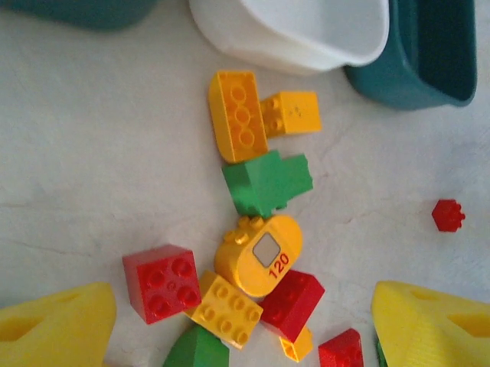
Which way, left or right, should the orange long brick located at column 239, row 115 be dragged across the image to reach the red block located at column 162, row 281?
left
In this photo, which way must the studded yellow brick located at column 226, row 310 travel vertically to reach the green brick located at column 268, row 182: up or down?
up
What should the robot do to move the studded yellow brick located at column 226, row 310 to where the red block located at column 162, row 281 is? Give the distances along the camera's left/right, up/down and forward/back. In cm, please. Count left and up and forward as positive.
(+3.1, +3.2, -4.2)
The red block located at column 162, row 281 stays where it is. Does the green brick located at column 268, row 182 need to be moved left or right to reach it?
left
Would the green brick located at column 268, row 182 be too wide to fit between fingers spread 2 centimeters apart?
Yes.
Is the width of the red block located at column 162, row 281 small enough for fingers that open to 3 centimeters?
No.
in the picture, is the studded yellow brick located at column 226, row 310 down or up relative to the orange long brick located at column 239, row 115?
down
